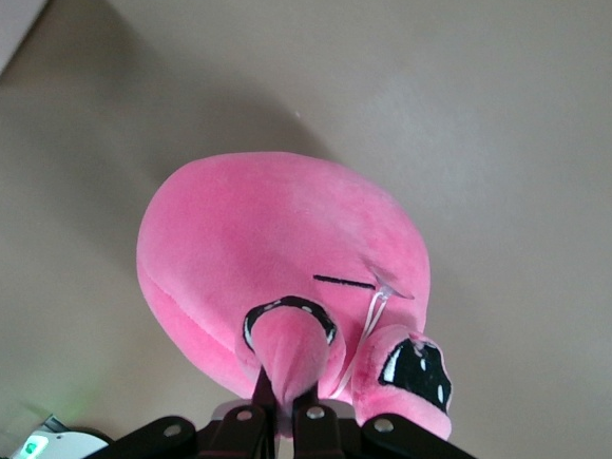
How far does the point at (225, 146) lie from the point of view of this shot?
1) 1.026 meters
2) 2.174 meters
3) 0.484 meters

3)

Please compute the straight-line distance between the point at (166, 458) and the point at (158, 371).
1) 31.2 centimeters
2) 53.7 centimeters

2)

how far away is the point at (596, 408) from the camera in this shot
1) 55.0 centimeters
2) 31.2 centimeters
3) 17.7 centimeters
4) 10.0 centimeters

1)

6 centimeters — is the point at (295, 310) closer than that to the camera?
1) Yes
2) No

2)

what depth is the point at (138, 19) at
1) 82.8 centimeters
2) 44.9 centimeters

2)

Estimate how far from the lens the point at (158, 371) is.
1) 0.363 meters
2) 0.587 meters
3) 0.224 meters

2)

